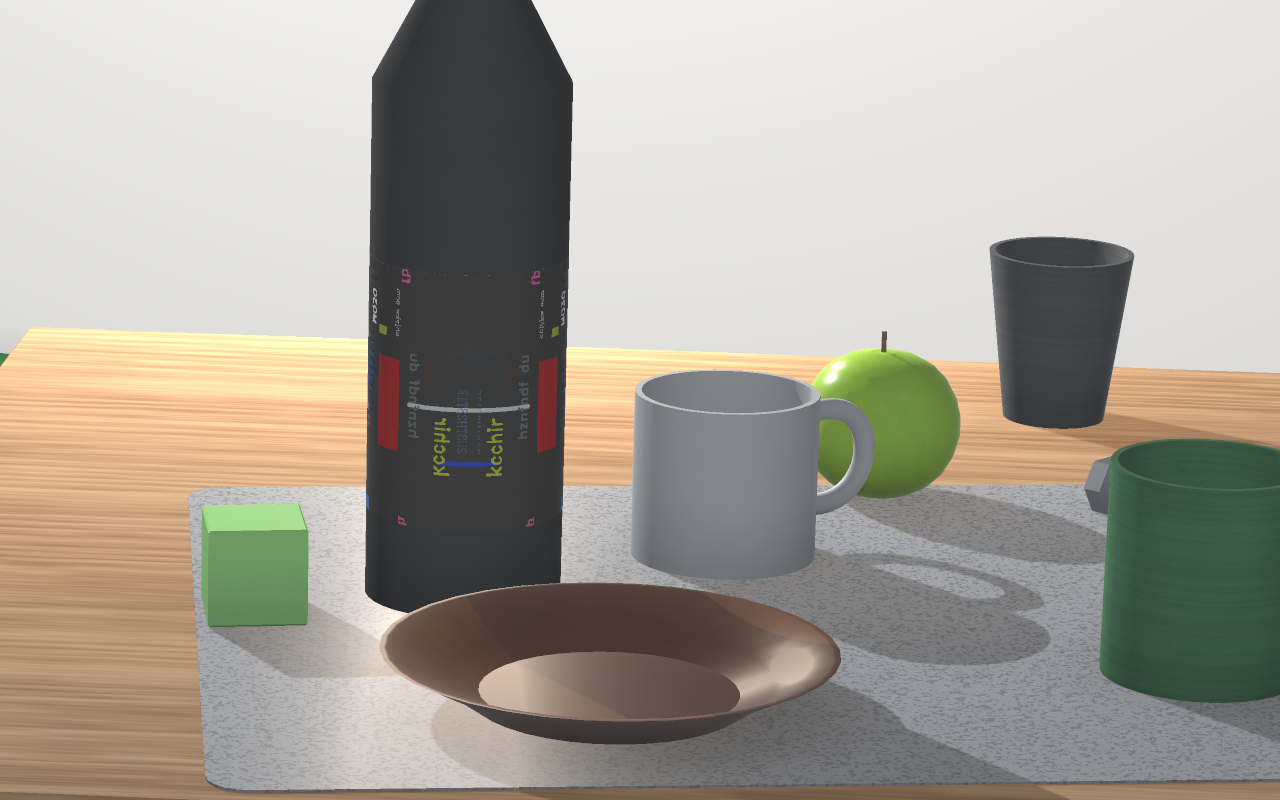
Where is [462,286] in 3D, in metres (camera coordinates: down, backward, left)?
(-0.049, -1.916, 0.077)

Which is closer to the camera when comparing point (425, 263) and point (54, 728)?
point (54, 728)

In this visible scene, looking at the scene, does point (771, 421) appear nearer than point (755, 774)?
No

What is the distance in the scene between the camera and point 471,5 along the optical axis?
6.253ft

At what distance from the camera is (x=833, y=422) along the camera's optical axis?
2.14 m

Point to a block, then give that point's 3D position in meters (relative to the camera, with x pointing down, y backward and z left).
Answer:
(254, 565), at (0.072, -1.926, 0.167)

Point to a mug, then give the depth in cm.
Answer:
(734, 472), 201.1 cm

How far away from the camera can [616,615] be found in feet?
6.29

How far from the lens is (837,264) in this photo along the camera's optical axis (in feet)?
18.31

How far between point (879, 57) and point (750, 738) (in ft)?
12.29

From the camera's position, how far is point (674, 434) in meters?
2.02

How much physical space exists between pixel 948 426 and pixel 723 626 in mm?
279

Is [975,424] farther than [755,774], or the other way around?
[975,424]

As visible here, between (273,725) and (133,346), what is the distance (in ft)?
2.17

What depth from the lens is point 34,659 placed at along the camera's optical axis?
1.88m

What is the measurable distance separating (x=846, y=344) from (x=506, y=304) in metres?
3.69

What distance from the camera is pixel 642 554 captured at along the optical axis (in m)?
2.04

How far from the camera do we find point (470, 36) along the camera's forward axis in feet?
6.24

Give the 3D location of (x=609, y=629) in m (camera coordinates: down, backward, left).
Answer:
(0.099, -1.911, 0.013)
